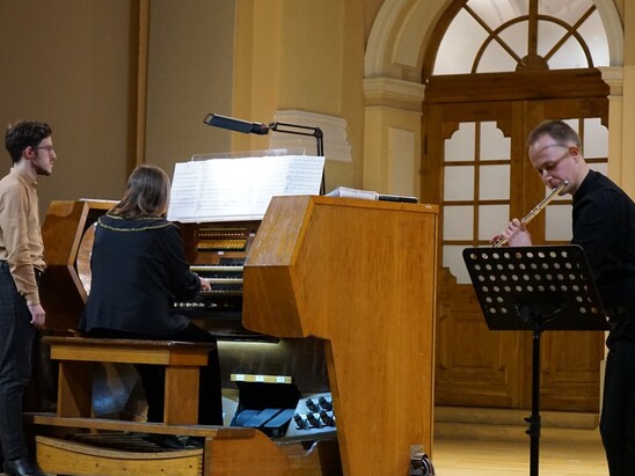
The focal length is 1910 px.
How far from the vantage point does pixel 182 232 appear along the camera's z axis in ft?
25.0

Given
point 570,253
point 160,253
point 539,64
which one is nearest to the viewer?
point 570,253

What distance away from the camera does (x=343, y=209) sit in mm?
6508

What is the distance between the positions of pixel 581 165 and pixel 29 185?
85.0 inches

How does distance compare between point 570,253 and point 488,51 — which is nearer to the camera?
point 570,253

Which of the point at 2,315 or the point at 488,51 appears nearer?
the point at 2,315

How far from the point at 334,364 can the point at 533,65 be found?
23.9 feet

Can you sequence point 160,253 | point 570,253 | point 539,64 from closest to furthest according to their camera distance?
point 570,253 → point 160,253 → point 539,64

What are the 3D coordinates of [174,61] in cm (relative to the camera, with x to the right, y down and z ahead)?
(-96, -118, 1276)

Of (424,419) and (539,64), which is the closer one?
(424,419)

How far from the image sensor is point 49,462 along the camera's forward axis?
682 cm

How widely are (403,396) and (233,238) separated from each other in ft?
3.39

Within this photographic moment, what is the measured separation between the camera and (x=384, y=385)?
6652 millimetres

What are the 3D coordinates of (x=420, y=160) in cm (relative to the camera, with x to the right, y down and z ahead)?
(74, -56, 1380)

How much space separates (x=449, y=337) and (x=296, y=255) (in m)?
7.47

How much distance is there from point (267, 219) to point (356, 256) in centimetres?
38

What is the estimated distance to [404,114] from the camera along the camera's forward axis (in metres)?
13.6

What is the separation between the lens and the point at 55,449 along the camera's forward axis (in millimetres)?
6794

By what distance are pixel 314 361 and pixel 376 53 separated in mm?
6163

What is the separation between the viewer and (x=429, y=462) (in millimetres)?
6730

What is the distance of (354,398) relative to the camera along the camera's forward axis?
648 cm

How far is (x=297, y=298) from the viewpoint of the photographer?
6.17 meters

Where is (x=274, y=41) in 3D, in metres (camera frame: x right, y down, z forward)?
(-0.28, -1.27, 12.34)
